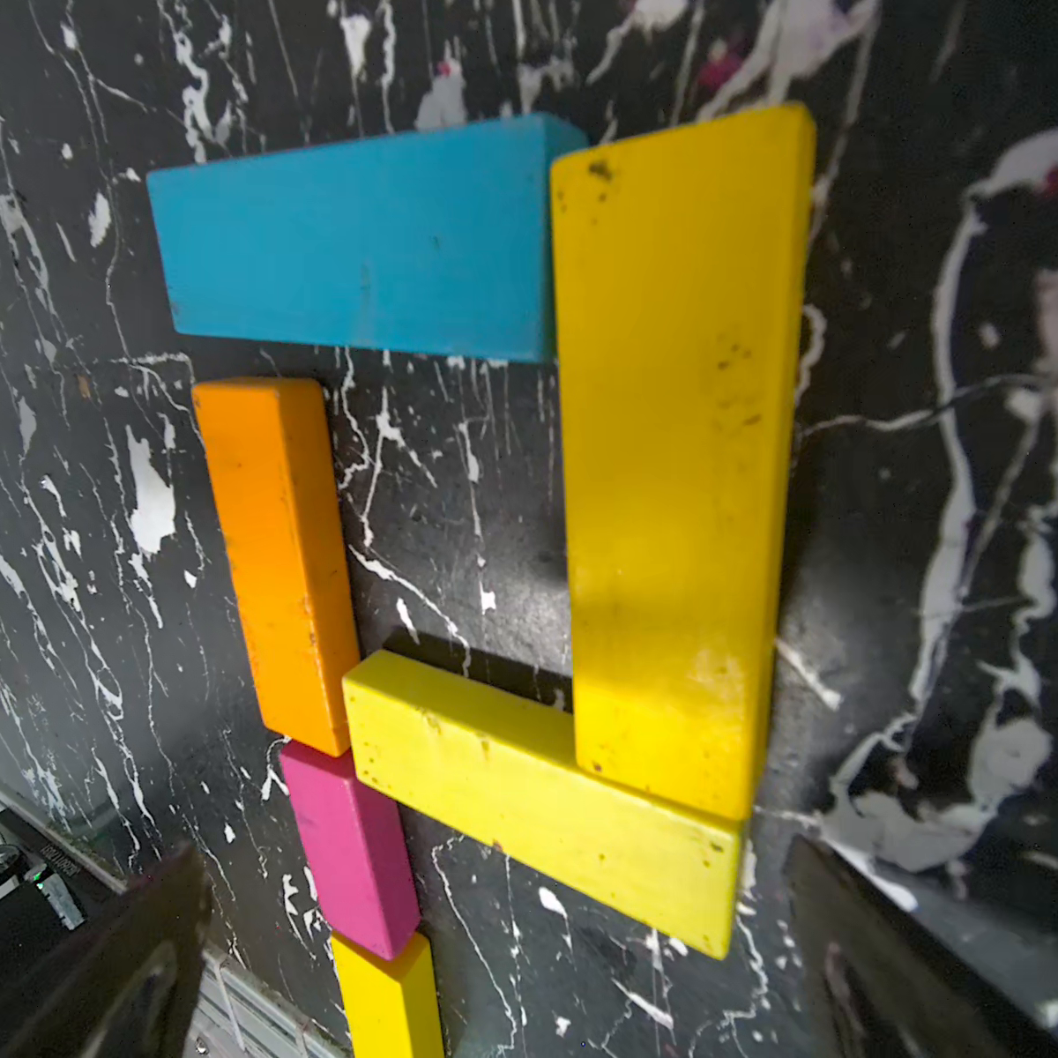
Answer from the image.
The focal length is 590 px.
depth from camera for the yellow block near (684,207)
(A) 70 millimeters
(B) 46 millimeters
(A) 70 millimeters
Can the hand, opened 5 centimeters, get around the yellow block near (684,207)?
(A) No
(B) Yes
(B) Yes
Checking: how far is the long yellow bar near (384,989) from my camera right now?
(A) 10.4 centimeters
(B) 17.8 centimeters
(B) 17.8 centimeters
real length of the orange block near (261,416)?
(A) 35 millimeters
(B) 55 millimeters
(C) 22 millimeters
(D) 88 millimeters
(D) 88 millimeters
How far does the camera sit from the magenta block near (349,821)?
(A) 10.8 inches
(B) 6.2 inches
(B) 6.2 inches
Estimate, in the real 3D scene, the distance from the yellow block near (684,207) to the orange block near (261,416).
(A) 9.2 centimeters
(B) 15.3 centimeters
(A) 9.2 centimeters
